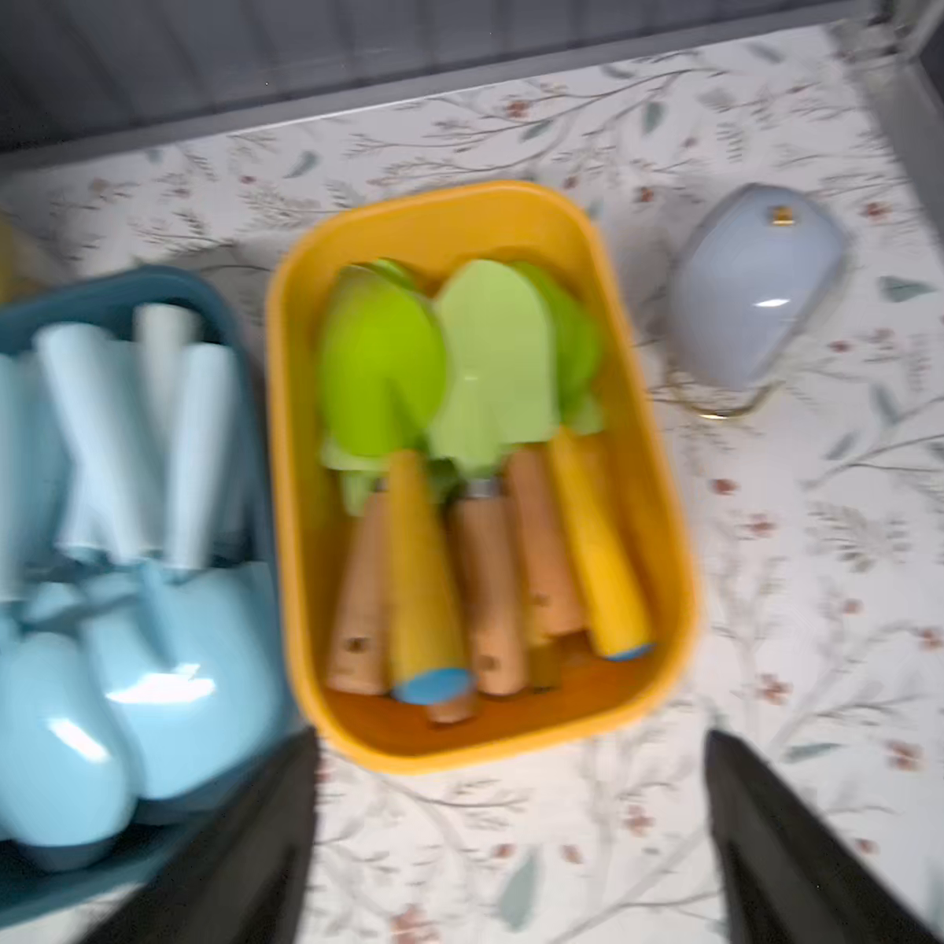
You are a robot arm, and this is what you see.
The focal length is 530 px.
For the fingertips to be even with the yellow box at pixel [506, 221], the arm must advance 0.246 meters.
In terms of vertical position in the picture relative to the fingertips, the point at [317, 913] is further down.
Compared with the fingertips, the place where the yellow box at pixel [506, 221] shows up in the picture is higher.
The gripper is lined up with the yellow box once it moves 0.009 meters to the left and 0.069 meters up.
